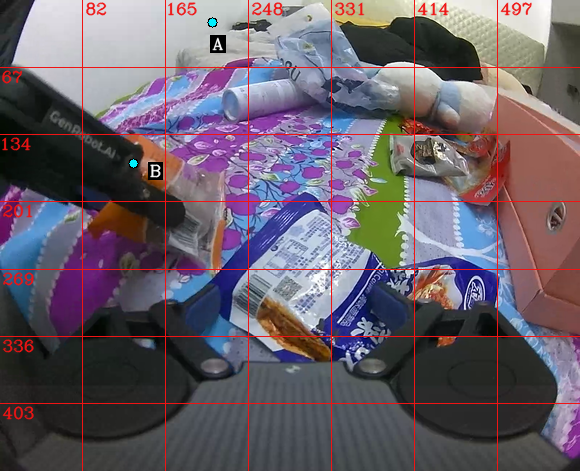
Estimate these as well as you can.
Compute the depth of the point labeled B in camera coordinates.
9.3 cm.
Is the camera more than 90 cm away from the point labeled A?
Yes.
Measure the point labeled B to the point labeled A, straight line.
181.6 cm.
